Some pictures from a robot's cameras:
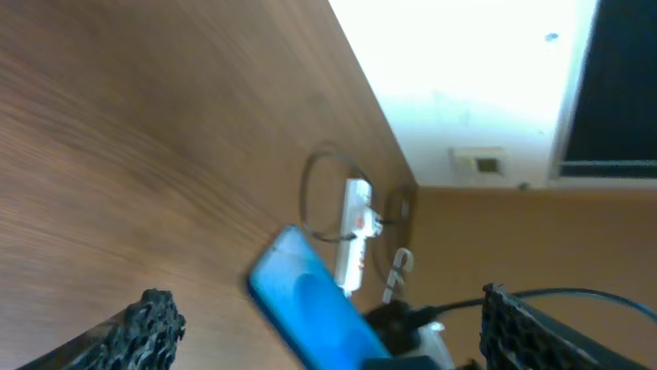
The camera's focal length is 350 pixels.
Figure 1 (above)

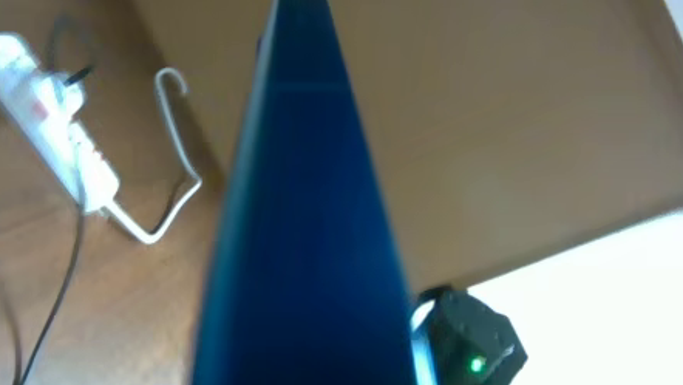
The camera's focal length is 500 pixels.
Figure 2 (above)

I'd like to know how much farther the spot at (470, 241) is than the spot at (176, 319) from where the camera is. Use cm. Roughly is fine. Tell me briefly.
Roughly 31 cm.
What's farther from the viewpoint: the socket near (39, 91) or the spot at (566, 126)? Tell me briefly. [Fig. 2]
the spot at (566, 126)
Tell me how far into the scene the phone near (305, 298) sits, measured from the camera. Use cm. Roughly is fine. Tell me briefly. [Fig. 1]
Approximately 20 cm.
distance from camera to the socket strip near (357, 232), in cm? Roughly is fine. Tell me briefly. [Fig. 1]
Approximately 64 cm.
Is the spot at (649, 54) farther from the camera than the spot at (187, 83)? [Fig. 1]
yes
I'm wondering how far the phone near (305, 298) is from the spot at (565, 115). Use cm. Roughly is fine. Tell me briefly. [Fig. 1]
77 cm or so.
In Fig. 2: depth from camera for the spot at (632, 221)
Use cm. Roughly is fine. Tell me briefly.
Somewhere near 90 cm.
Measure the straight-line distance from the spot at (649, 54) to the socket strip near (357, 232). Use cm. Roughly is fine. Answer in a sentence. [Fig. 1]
My estimate is 57 cm.
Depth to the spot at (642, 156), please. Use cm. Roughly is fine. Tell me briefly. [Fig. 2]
87 cm or so.
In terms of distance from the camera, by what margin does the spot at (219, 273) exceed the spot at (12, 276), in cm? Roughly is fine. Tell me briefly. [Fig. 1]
16 cm, approximately.
